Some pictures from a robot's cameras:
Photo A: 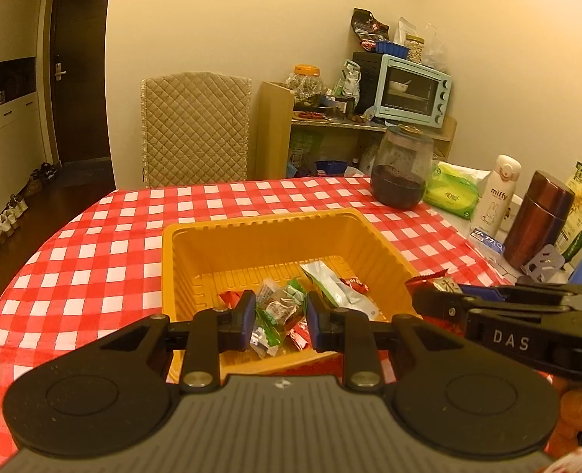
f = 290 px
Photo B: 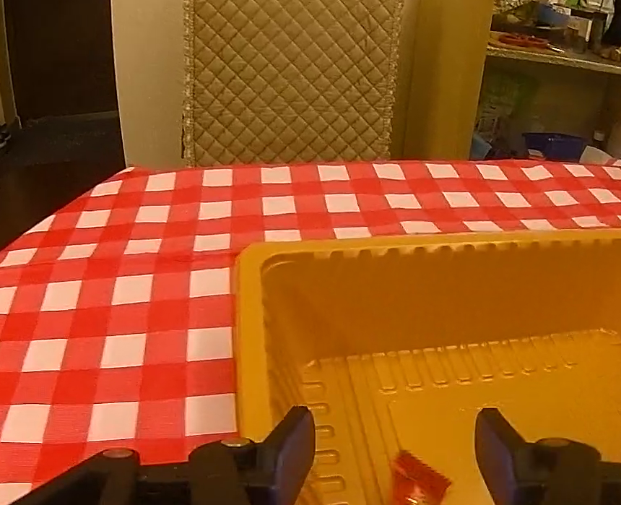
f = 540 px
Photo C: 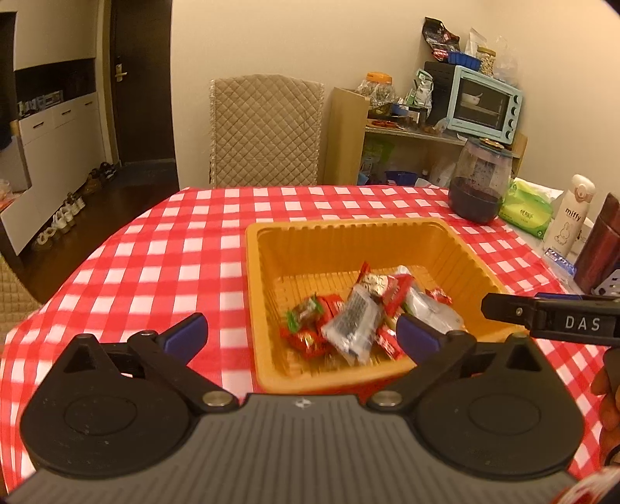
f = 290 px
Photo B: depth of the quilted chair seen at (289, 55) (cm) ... 99.9
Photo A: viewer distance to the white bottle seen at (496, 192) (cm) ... 47.0
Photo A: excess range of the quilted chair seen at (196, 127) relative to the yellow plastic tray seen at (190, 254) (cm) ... 65.3
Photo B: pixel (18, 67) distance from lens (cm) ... 259.3
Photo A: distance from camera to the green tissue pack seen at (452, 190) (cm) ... 59.2
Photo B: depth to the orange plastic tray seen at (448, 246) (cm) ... 29.4
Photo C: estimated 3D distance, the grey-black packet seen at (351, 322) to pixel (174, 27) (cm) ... 132.8
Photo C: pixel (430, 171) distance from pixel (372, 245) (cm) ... 118.3
